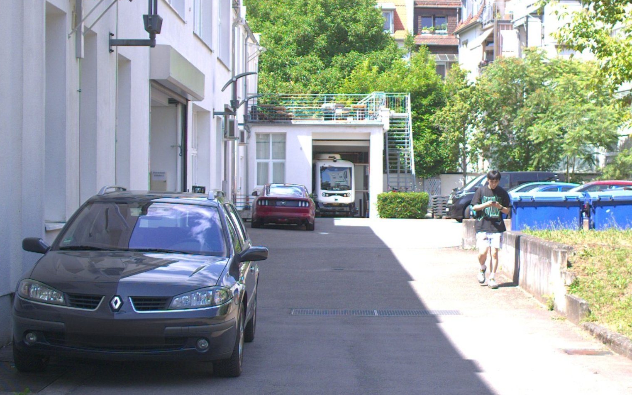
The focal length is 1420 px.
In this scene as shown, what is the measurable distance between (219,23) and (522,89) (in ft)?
105

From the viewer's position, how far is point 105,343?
10.4 meters

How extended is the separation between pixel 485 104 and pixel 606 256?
1908 inches

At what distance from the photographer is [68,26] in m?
15.4

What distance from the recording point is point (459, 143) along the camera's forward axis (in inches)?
2576

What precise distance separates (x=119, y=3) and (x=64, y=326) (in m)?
6.02

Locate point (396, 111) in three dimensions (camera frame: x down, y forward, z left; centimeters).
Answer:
(-356, 5921, -336)

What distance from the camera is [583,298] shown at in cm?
1661

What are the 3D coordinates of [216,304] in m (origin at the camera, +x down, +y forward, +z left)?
(0.80, 10.68, 0.75)

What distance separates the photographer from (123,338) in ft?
33.9

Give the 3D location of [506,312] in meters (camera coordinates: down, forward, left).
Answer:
(1.45, 18.01, -2.42)

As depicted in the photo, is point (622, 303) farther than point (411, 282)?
No

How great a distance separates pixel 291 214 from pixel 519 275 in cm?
1974

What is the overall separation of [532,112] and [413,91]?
757 cm

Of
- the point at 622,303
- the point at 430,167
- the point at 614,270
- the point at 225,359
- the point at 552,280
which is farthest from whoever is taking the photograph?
the point at 430,167

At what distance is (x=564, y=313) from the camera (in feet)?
58.1

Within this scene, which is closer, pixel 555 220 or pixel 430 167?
pixel 555 220

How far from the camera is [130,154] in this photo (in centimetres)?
2124

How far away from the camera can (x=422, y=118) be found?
67615 millimetres

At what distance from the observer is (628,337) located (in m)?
14.4

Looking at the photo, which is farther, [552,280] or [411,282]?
[411,282]

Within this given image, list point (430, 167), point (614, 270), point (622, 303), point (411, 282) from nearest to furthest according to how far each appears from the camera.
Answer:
point (622, 303) < point (614, 270) < point (411, 282) < point (430, 167)

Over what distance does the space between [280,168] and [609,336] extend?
45336 millimetres
